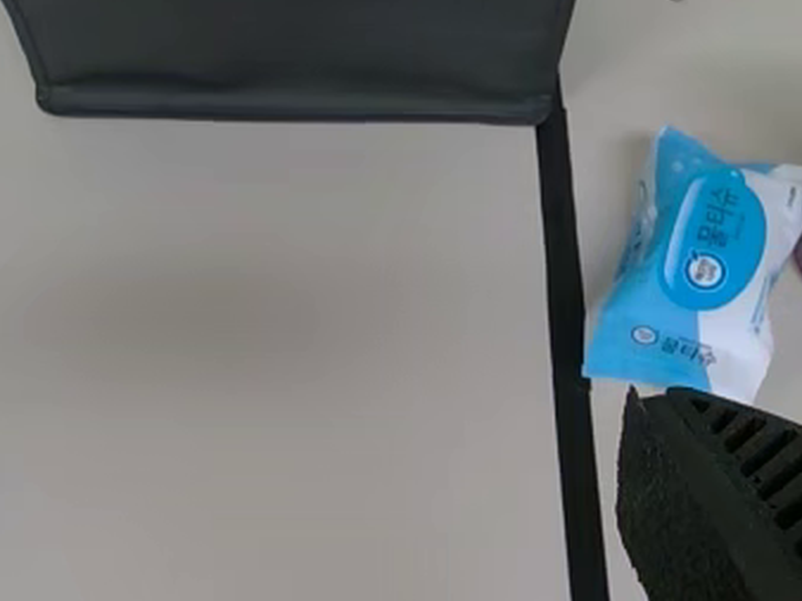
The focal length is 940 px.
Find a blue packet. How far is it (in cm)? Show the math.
Location: (684, 321)
Edges: (627, 252), (769, 293)
Apparent size = √((769 - 627)² + (293 - 252)²) = 148 px
Actual size ≈ 6.9 cm
Distance = focal length × actual size / apparent size = 940 × 6.9 / 148 = 43.8 cm
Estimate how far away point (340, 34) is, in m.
0.488
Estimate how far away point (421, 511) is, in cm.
44.1
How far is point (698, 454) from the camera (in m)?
0.097
